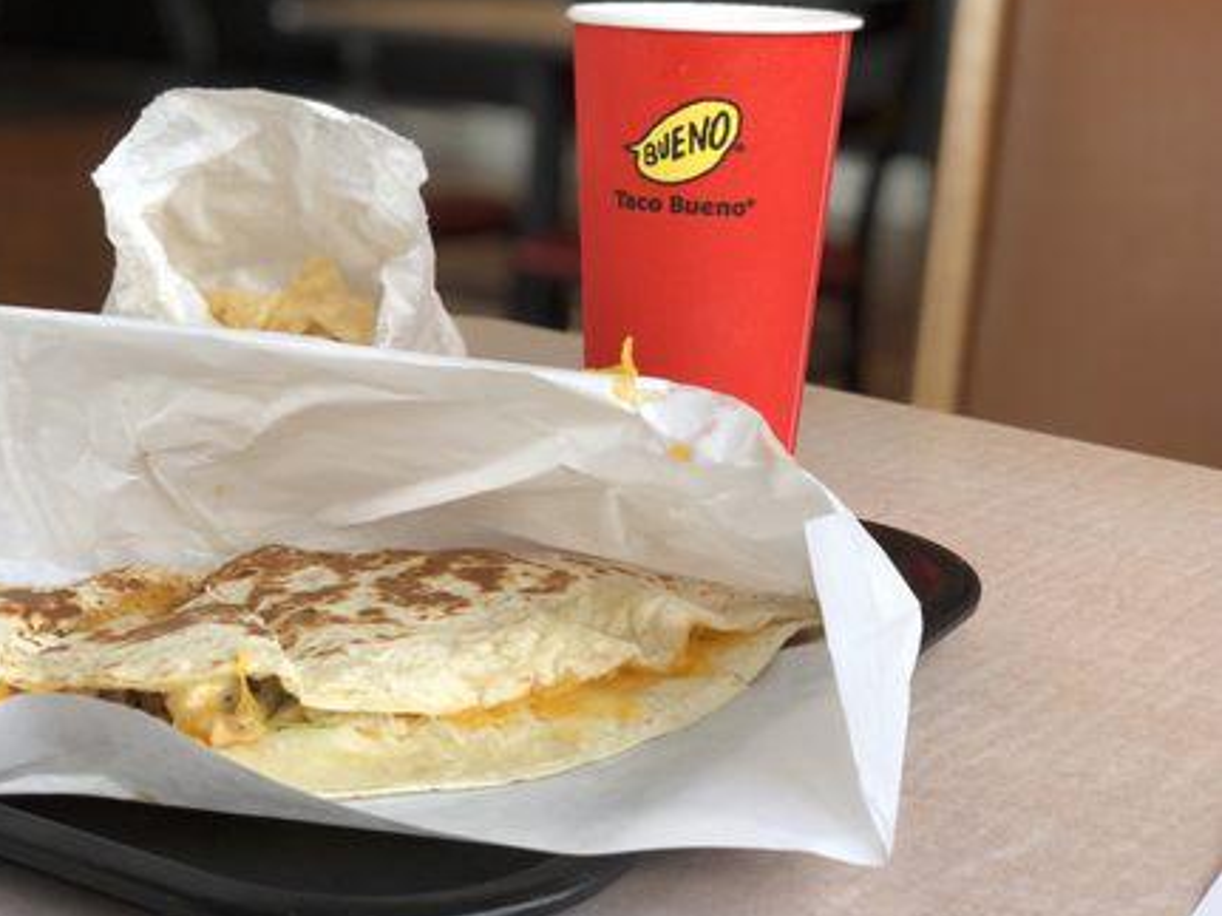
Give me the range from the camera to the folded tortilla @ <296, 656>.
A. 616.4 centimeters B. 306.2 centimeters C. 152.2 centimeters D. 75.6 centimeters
D
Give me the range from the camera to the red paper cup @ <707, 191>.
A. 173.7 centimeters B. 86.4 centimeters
B
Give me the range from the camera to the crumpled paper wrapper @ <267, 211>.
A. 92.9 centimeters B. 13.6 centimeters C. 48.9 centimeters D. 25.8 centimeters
A
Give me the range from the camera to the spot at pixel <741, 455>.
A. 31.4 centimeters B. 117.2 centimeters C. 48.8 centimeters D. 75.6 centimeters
D
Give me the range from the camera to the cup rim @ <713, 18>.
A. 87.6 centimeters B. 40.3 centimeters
A
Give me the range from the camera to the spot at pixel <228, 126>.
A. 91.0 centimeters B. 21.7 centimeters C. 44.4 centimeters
A
